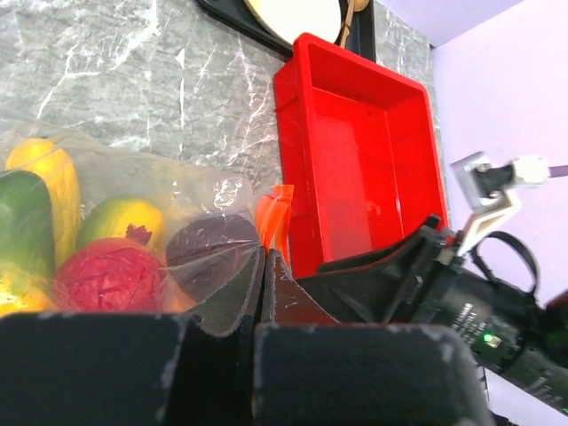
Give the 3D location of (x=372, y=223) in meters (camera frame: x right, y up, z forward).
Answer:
(0.141, -0.012, 0.549)

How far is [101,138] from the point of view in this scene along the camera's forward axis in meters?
0.32

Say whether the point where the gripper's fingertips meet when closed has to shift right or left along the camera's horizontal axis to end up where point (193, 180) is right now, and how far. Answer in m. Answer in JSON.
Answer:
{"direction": "left", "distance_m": 0.090}

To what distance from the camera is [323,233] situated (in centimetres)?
37.7

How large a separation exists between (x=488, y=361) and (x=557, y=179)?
0.57 m

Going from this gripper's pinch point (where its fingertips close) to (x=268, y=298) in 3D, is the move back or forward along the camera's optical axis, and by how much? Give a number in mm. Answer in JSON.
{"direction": "back", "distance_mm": 58}

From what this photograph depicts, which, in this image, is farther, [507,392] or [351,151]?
[507,392]

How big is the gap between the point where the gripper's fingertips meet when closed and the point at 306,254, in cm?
25.5

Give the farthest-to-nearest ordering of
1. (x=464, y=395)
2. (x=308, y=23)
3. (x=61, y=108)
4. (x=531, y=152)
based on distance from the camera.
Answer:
(x=531, y=152) → (x=308, y=23) → (x=61, y=108) → (x=464, y=395)

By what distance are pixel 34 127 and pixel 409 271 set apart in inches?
12.58

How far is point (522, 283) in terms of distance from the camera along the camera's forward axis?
669mm

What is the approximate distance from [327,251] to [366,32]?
44.5cm

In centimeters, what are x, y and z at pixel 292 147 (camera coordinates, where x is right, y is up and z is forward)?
(1.2, 8.3, 42.9)

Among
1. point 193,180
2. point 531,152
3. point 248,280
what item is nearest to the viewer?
point 248,280

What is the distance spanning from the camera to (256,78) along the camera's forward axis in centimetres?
45.3

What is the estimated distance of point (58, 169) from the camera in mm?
262

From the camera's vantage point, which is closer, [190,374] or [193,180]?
[190,374]

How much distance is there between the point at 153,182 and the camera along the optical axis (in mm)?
342

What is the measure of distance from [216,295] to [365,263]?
23.9 cm

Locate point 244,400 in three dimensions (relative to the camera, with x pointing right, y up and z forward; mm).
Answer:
(-7, -35, 65)

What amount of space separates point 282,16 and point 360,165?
0.809ft

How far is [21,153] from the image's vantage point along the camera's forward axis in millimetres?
251

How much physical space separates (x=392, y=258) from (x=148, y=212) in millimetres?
194

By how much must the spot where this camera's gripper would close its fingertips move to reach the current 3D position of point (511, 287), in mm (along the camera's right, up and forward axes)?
(159, -31, 81)

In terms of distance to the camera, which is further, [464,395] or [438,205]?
[438,205]

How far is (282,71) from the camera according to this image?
448 millimetres

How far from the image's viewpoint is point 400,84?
538 millimetres
